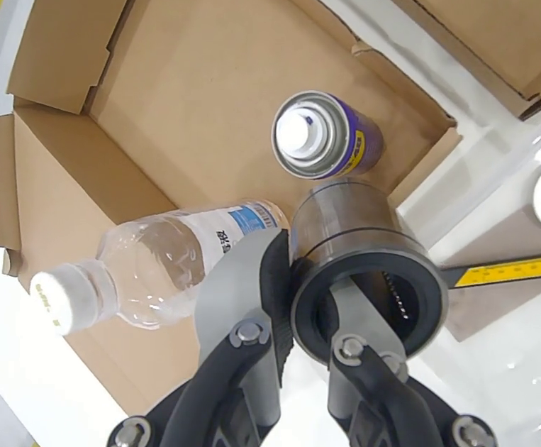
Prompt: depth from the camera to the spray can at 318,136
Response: 0.160 meters.

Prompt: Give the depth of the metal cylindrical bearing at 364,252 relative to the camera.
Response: 0.108 meters.

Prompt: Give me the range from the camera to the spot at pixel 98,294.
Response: 0.160 meters.

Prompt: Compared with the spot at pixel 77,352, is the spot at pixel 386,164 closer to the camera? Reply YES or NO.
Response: YES.

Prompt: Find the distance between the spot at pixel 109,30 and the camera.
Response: 0.330 meters.

